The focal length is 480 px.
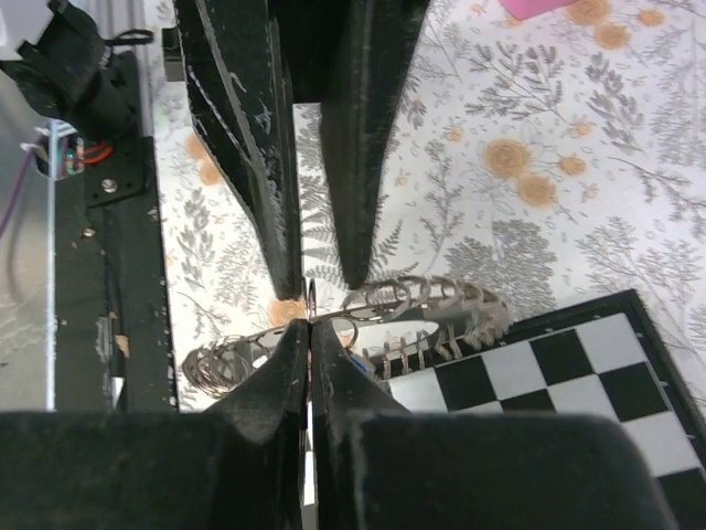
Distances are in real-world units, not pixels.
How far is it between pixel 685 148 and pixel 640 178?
4.6cm

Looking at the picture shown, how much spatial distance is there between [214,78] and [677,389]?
361 mm

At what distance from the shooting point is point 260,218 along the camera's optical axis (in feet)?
0.45

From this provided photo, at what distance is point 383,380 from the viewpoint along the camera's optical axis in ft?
1.22

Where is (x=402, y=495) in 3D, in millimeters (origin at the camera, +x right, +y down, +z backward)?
(3, 15, -31)

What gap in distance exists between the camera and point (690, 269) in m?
0.39

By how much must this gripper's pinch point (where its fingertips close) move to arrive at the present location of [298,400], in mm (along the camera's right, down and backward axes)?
(3, 4, 63)

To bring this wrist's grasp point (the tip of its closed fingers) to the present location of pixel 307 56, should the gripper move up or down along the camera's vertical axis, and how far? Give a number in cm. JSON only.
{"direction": "up", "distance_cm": 9.1}

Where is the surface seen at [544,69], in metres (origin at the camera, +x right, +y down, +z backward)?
(0.180, -0.186, -0.468)

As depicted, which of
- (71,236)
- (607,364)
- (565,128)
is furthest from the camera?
(71,236)

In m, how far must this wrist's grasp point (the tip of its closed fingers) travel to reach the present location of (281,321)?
0.28

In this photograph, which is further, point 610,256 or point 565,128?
point 565,128

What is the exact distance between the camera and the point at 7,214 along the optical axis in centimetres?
49.7

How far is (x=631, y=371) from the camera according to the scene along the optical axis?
351 millimetres

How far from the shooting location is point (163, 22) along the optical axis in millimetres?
569

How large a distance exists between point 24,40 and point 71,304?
0.784 feet

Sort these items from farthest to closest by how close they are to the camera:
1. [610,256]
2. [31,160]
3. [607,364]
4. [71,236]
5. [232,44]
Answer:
1. [31,160]
2. [71,236]
3. [610,256]
4. [607,364]
5. [232,44]

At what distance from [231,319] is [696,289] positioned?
376 millimetres

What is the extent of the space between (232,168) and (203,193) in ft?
1.10

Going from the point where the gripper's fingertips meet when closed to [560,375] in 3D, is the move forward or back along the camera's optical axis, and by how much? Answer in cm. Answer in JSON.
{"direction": "forward", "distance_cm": 20.7}

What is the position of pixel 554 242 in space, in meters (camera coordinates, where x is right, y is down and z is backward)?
(0.166, -0.019, -0.410)

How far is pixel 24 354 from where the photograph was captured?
0.44 m

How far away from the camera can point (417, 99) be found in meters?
0.48

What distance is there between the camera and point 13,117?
55.4 centimetres

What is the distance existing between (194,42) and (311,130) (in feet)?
1.14

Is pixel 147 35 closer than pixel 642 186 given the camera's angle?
No
